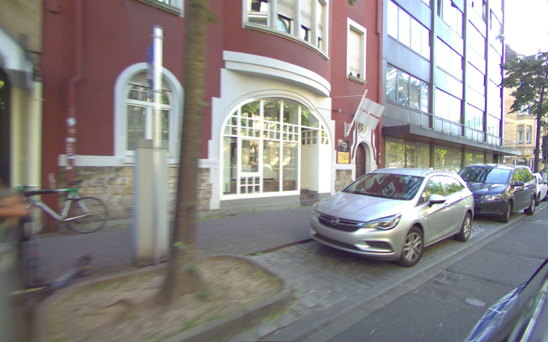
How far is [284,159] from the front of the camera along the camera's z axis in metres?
10.2

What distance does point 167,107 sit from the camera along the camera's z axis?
697 cm

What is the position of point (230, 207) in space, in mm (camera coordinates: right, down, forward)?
(-1113, 1052, 7842)

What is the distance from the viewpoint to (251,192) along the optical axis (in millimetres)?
8347

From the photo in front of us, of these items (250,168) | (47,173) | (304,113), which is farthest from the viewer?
(304,113)

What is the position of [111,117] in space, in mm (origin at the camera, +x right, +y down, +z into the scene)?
(-3338, -1009, 5941)

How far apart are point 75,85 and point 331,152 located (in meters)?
8.12

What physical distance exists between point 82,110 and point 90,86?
19.4 inches

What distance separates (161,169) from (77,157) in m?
1.65

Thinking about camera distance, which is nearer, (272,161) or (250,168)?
(250,168)

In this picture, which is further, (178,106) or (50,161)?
(178,106)

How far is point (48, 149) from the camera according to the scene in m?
5.27

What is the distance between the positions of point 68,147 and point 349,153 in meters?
9.22

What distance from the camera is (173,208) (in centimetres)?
680

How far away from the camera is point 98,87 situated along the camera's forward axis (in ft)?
18.9

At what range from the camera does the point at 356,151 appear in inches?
473

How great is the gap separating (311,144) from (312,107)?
4.55 ft

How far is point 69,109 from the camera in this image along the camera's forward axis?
5.34 meters

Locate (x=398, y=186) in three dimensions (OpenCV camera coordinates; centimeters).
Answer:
(314, 44, 693)

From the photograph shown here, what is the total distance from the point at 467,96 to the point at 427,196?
19983 millimetres

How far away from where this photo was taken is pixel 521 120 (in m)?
41.3

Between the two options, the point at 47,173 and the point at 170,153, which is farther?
the point at 170,153

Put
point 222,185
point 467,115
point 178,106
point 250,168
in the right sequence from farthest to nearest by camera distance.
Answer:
point 467,115, point 250,168, point 222,185, point 178,106
